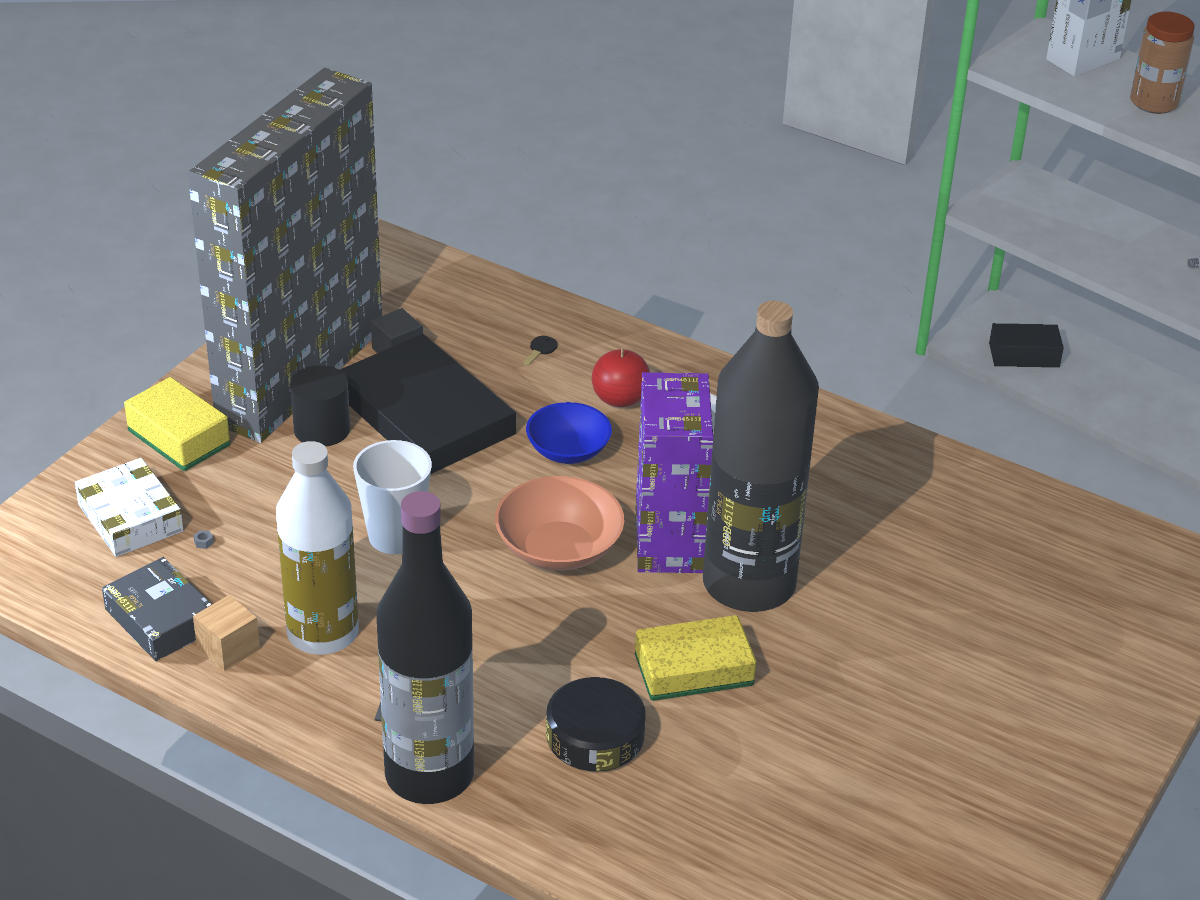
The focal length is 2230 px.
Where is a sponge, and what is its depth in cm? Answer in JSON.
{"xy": [177, 423], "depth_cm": 217.6}
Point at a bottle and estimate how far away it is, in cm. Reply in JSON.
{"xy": [425, 666], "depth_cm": 175.7}
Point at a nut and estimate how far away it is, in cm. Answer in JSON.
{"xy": [201, 542], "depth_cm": 209.0}
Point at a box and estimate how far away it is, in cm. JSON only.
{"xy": [428, 401], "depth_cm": 222.6}
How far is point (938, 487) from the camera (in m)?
2.191
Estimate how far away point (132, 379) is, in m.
3.597
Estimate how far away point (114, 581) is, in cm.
201.5
